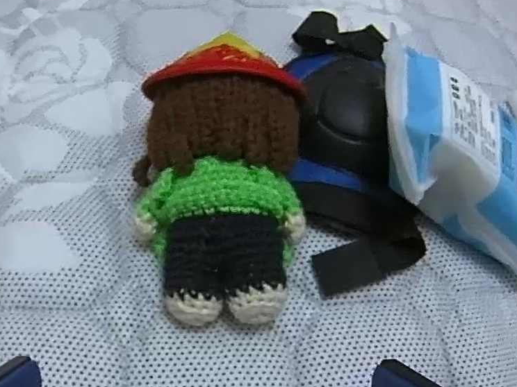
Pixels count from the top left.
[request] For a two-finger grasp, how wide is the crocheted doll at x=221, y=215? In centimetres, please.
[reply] roughly 6.9 centimetres
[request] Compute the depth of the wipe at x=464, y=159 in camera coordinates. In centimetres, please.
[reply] Depth: 19.7 centimetres.
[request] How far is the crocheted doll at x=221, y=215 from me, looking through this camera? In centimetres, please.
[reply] It's 20.4 centimetres away.
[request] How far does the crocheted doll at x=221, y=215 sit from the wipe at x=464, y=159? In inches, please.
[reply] They're about 4.1 inches apart.
